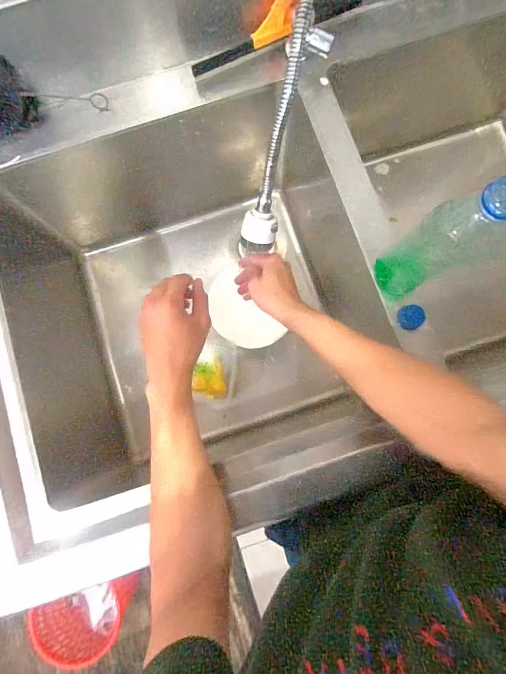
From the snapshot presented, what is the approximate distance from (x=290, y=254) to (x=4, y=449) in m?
0.636

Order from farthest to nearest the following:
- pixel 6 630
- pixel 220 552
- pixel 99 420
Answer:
pixel 6 630 > pixel 99 420 > pixel 220 552

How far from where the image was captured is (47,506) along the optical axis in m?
0.457

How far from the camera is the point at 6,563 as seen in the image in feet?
1.365

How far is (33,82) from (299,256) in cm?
54.5

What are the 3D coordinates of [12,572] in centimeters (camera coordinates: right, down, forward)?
(-28.9, 28.3, 41.8)

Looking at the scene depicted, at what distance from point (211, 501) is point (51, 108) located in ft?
2.028

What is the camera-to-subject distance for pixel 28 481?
1.481 feet

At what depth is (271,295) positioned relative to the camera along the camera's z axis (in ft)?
1.580

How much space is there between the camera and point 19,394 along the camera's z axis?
1.544 ft

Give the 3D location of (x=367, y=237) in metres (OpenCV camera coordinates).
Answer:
(0.160, -0.139, 0.485)

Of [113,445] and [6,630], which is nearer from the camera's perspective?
[113,445]

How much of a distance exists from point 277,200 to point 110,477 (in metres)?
0.675

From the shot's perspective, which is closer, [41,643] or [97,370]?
[97,370]

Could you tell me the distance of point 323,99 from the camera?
52.7 centimetres

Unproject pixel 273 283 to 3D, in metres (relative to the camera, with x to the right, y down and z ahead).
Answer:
(0.028, -0.073, 0.480)

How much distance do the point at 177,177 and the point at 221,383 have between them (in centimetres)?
45.8

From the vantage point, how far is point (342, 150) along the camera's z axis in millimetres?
505

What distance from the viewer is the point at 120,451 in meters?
0.669

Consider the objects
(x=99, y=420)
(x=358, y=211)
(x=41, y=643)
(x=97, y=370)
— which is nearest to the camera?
(x=358, y=211)

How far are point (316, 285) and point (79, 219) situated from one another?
1.778ft

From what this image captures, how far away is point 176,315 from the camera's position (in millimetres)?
393

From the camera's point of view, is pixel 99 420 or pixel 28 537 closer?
pixel 28 537
